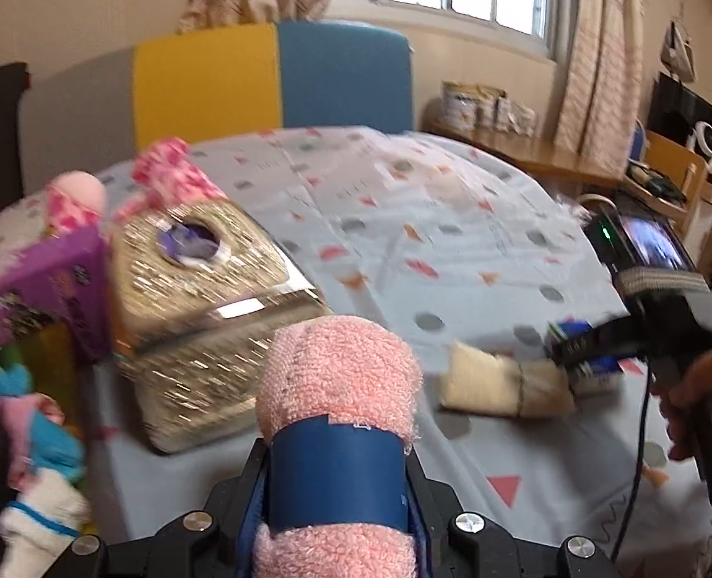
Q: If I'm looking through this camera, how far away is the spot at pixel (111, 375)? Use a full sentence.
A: The camera is separated from the spot at pixel (111, 375) by 0.261 m.
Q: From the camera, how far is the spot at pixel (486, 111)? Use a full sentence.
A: Judging by eye, the spot at pixel (486, 111) is 1.314 m from the camera.
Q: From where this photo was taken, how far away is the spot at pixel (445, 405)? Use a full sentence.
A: The distance between the lens and the spot at pixel (445, 405) is 0.261 m.
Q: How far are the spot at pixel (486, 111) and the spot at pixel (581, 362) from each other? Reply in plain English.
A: Straight-line distance, the spot at pixel (486, 111) to the spot at pixel (581, 362): 1.359 m.
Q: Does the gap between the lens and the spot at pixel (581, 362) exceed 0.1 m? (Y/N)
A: Y
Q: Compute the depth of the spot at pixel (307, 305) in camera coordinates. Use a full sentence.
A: Judging by eye, the spot at pixel (307, 305) is 0.210 m from the camera.
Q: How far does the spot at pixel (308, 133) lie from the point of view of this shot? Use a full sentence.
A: The distance from the camera to the spot at pixel (308, 133) is 0.837 m.
